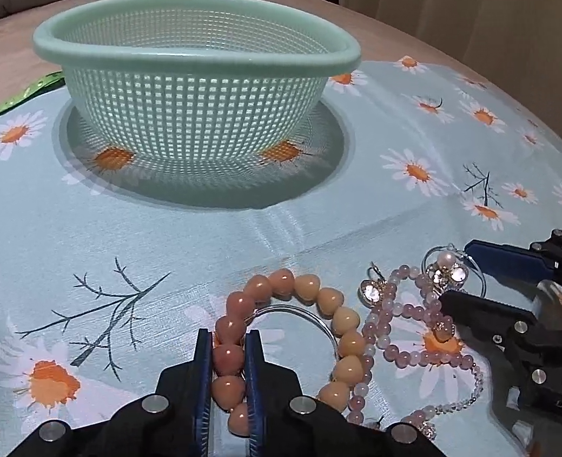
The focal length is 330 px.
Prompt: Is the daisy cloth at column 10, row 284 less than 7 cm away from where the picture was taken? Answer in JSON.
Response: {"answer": false}

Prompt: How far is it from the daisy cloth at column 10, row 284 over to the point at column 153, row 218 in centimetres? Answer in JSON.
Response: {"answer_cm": 7.9}

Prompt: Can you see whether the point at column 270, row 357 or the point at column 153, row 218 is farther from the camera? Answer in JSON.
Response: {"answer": "point at column 153, row 218"}

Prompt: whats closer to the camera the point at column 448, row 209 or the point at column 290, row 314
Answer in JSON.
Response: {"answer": "point at column 290, row 314"}

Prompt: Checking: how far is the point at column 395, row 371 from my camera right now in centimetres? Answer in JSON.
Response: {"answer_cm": 12.8}

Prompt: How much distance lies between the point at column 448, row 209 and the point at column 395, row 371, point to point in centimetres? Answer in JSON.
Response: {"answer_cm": 13.5}

